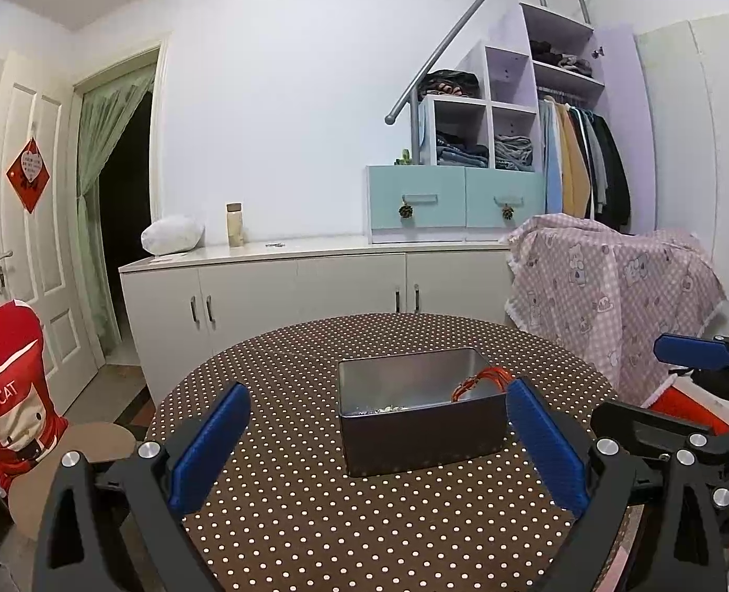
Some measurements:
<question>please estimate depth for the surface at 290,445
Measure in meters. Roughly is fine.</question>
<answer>The camera is 0.28 m from the surface at 290,445.</answer>
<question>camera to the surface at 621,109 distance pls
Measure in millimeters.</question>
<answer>Approximately 963 mm.</answer>
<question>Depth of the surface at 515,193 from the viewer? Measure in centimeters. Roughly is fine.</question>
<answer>Close to 114 cm.</answer>
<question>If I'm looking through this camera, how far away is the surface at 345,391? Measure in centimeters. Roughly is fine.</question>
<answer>That's 31 cm.</answer>
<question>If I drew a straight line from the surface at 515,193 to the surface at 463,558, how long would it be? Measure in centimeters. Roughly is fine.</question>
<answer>My estimate is 126 cm.</answer>
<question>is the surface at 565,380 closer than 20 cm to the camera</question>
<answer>no</answer>
